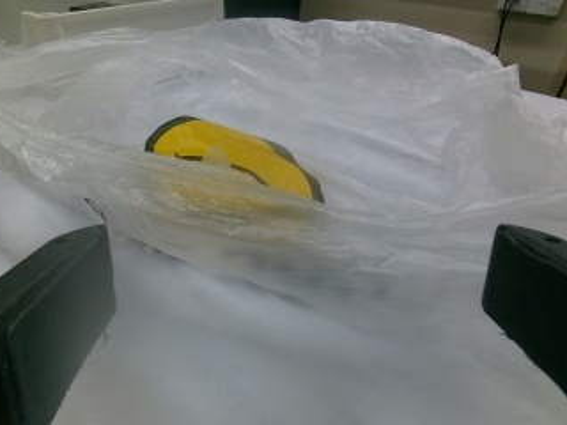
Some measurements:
[INFO] distance from camera to the bag @ (383, 151): 29 cm.
[INFO] nearest to cam (point (401, 190)|point (385, 147)): Point (401, 190).
[INFO] point (82, 69) depth (from camera): 26 cm.
[INFO] distance camera to point (507, 303): 8 cm.
[INFO] more distant of point (144, 362) / point (376, 165): Point (376, 165).
[INFO] distance camera to point (429, 392): 15 cm.
